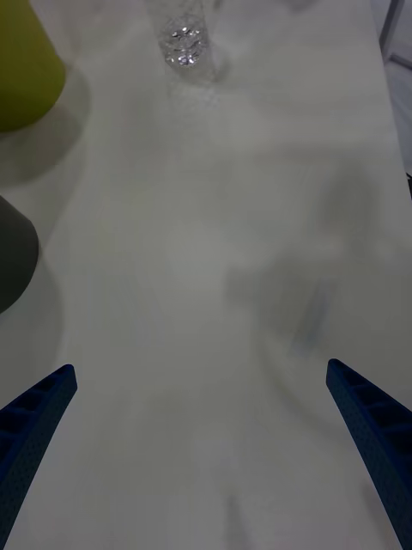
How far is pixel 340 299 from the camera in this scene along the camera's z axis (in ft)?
1.090

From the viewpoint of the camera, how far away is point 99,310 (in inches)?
15.08

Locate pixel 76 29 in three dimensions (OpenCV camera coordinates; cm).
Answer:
(-21.4, -41.2, 55.8)

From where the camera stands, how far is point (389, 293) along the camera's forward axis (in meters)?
0.324

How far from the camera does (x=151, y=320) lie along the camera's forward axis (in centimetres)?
36.5

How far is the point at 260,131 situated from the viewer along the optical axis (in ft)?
1.350

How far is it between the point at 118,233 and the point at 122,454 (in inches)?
9.52

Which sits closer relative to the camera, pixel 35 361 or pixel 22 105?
pixel 35 361

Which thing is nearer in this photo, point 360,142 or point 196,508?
point 196,508

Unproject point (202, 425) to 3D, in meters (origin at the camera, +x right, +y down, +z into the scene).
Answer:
(-0.002, 0.142, 0.321)

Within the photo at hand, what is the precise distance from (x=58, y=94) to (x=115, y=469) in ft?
1.725

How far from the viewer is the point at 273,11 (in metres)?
0.469

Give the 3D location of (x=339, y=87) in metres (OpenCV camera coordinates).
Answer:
(0.166, -0.233, 0.412)

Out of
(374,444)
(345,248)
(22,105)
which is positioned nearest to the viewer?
(374,444)

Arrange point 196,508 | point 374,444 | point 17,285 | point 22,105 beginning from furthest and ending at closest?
point 22,105 > point 17,285 > point 196,508 > point 374,444

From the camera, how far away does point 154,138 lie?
1.458ft

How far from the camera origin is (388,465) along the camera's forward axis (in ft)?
0.306

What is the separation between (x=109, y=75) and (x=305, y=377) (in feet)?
1.643

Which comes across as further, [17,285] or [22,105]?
[22,105]

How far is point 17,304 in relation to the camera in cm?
41.7

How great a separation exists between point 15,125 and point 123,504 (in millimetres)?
524

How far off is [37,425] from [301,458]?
0.850 feet

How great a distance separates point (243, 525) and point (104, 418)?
16.2cm
